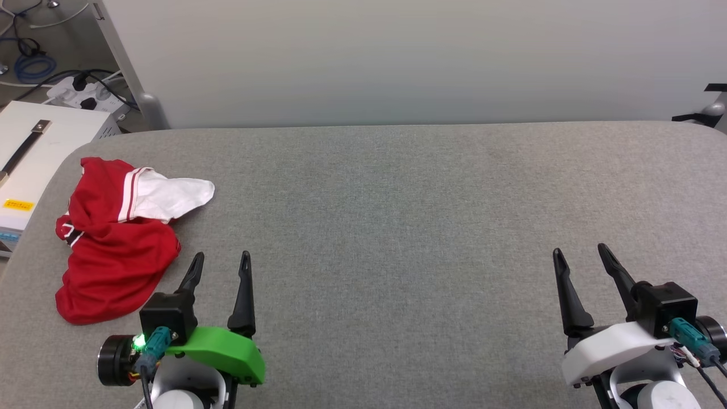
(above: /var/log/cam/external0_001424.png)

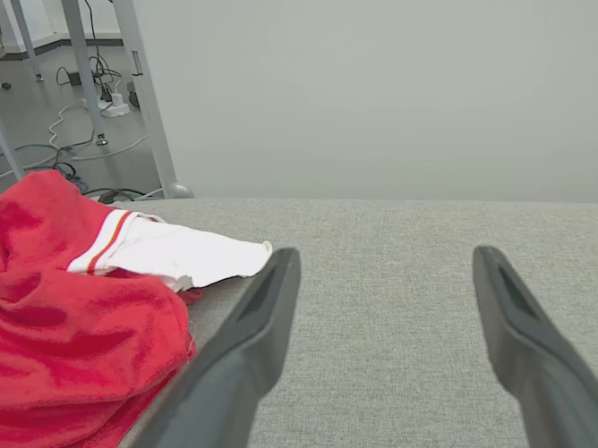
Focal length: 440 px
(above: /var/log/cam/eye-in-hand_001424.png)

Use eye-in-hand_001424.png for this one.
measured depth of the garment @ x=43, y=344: 24.6 cm
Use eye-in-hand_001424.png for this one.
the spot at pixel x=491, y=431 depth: 22.1 cm
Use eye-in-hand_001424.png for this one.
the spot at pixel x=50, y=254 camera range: 27.0 cm
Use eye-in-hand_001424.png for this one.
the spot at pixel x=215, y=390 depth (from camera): 7.2 cm
